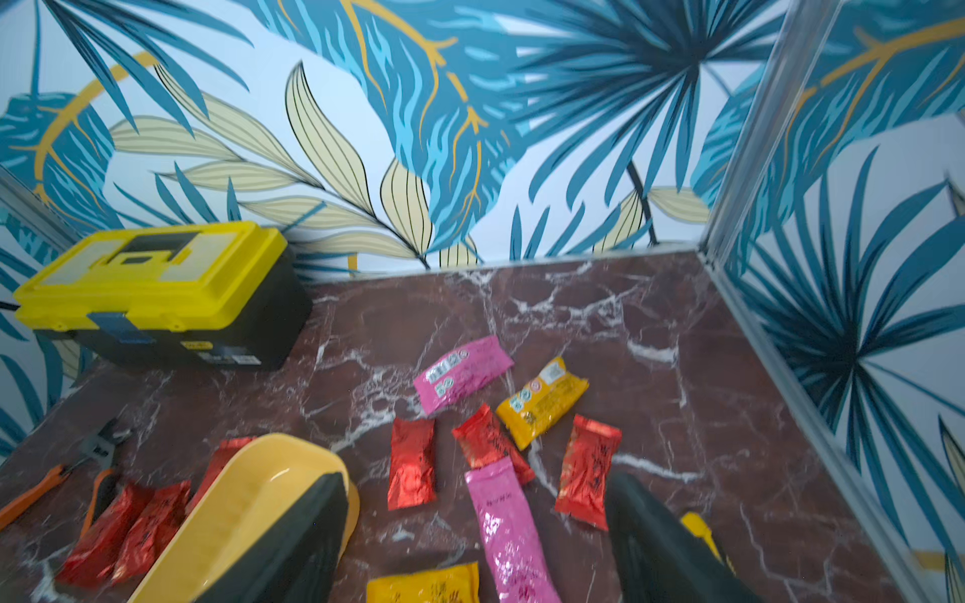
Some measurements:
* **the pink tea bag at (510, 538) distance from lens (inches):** 11.8
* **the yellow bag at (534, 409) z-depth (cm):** 35.7
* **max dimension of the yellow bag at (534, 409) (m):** 0.089
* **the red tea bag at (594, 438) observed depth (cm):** 33.4
